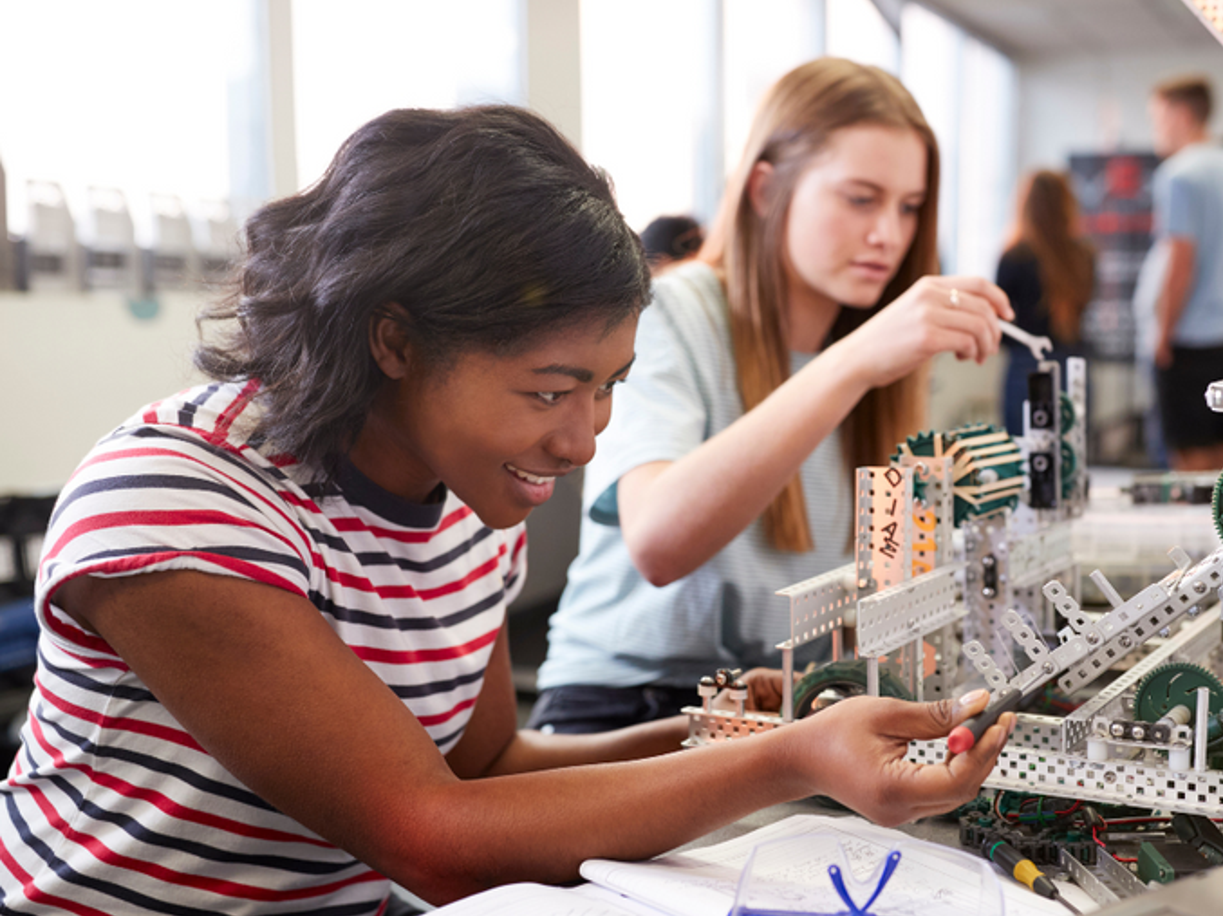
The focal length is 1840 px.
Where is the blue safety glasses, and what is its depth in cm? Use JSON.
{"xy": [889, 902], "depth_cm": 104.7}
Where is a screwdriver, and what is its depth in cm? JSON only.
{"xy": [1026, 873], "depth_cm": 113.3}
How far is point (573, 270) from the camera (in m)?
1.196
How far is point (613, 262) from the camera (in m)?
1.224
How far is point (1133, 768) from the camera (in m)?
1.171
